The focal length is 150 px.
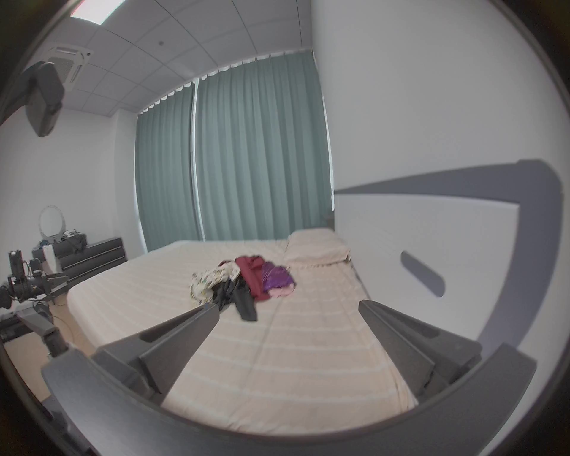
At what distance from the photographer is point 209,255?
4.093 feet

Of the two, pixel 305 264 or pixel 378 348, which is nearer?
pixel 378 348

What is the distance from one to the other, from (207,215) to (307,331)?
79.42 inches

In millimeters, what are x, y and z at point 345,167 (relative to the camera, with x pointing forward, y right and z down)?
(939, 404, -399)

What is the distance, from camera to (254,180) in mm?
1811

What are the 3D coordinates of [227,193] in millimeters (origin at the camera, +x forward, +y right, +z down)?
(1896, -737, -453)

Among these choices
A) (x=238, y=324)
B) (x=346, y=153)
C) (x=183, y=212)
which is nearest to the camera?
(x=238, y=324)

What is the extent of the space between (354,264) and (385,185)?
18.34 inches

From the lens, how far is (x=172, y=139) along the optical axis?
1851mm

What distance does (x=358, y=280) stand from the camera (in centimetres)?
65.5

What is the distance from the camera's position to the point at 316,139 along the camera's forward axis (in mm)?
1609

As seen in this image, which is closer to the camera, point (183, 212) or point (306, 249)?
point (306, 249)

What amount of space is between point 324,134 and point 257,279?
1.695 meters

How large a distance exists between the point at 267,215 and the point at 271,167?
1.883 feet

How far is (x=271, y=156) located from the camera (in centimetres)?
172.1

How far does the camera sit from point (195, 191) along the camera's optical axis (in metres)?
1.958

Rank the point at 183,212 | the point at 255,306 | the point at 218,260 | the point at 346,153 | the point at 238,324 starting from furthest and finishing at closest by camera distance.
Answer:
the point at 183,212 → the point at 218,260 → the point at 346,153 → the point at 255,306 → the point at 238,324

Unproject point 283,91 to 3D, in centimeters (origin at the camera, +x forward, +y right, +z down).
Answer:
(151.3, -0.7, -168.1)

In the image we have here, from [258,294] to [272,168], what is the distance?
1505mm

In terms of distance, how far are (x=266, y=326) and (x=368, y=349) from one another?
1.085ft

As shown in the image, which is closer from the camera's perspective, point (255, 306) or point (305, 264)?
point (255, 306)

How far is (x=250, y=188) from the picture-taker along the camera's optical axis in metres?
1.839

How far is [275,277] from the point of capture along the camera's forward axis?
72.1 cm
